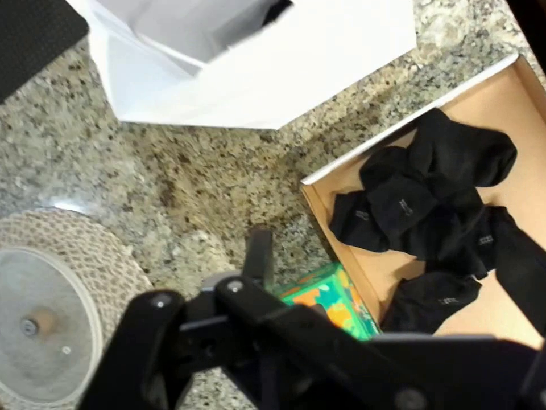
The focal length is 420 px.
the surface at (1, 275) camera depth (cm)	65.8
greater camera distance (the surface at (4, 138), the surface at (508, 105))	surface at (4, 138)
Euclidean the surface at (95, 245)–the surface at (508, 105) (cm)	59.3
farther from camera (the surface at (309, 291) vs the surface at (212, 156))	surface at (212, 156)
